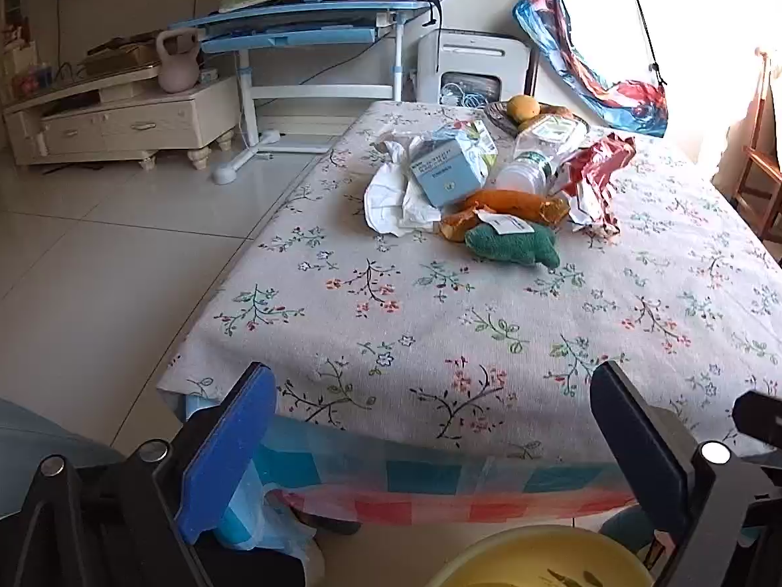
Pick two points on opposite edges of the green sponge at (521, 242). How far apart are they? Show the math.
Real span ≈ 6.7 cm
Edge pixels: (465, 233), (555, 248)
Apparent span = sqrt((555 - 465)^2 + (248 - 233)^2) = 91 px
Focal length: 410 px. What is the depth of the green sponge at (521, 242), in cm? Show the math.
Depth = focal length * real span / apparent span = 410 * 6.7 / 91 = 30.2 cm
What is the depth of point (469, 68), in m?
1.224
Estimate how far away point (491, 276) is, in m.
0.287
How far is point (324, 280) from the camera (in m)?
0.271
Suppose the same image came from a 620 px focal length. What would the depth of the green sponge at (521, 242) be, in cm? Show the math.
Depth = focal length * real span / apparent span = 620 * 6.7 / 91 = 45.6 cm
